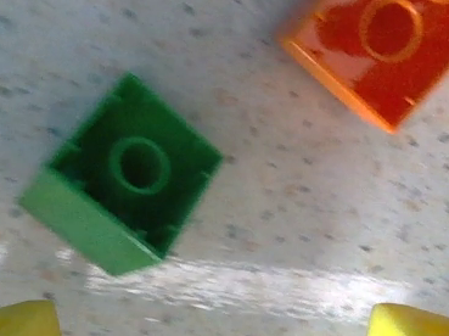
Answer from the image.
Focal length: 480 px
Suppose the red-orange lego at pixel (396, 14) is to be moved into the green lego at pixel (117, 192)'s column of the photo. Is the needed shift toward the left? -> yes
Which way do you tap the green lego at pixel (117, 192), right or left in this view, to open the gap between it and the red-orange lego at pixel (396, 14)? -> left
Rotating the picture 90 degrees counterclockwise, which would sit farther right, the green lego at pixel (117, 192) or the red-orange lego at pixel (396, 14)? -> the green lego
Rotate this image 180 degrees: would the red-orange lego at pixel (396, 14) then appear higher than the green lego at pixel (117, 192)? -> no
